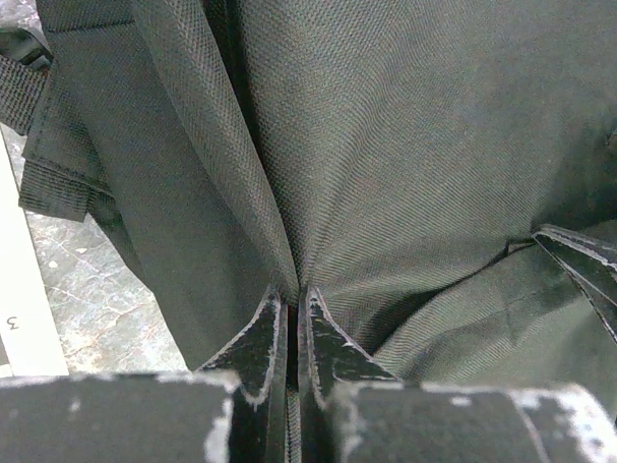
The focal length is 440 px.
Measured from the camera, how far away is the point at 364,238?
0.152 meters

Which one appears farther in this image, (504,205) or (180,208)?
(504,205)

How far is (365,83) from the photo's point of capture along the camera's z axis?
128mm

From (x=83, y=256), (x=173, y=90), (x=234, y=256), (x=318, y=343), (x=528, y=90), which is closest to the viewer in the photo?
(x=318, y=343)

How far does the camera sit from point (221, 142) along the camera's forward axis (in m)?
0.112

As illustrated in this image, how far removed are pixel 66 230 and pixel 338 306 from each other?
0.130m

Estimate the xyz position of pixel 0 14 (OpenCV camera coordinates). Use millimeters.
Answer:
(-118, -83, 166)

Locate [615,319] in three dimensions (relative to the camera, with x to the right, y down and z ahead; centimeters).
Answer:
(14.4, 4.1, 20.6)

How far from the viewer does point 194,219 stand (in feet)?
0.526

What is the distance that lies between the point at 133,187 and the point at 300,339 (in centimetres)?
10.8

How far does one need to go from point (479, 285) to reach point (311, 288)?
0.091 metres

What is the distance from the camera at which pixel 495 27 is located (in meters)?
0.156

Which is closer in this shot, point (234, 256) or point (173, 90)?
point (173, 90)

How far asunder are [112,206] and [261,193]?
0.105 meters

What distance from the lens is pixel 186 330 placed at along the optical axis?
196 mm

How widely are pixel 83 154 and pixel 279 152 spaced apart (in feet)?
0.328

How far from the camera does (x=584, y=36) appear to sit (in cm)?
18.5

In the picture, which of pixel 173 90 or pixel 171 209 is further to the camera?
pixel 171 209

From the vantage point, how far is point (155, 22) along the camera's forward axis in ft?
0.342

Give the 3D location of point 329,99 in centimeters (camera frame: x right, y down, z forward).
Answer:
(0.6, -3.6, 12.0)

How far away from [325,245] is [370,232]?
0.020m

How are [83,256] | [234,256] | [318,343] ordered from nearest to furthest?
[318,343] → [234,256] → [83,256]

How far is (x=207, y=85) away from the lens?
0.106 m
